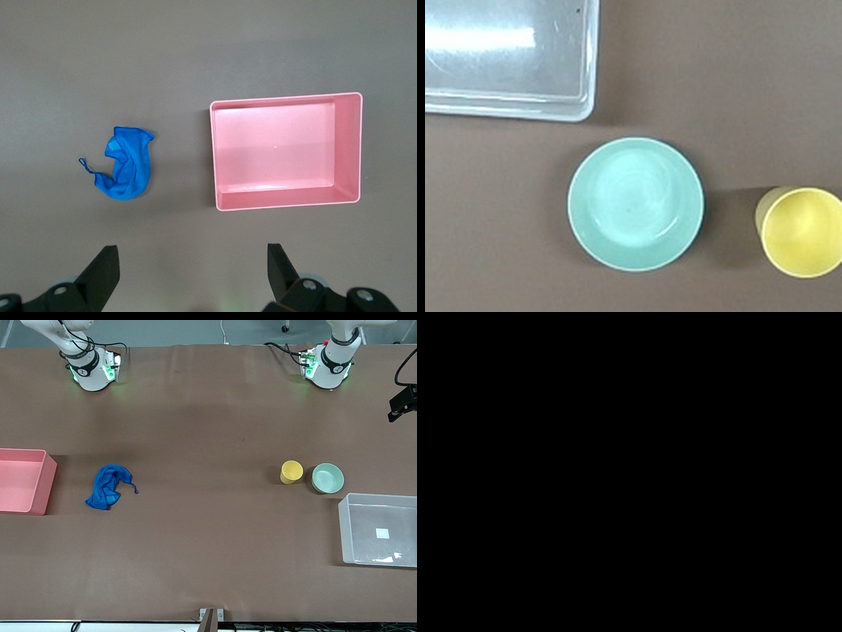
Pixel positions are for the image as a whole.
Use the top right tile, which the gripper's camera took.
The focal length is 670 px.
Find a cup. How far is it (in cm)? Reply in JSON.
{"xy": [806, 231], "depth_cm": 60.7}
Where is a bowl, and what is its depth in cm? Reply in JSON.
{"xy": [636, 206], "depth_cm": 63.4}
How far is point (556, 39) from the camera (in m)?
0.606
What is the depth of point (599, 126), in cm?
62.1
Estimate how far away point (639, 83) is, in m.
0.615
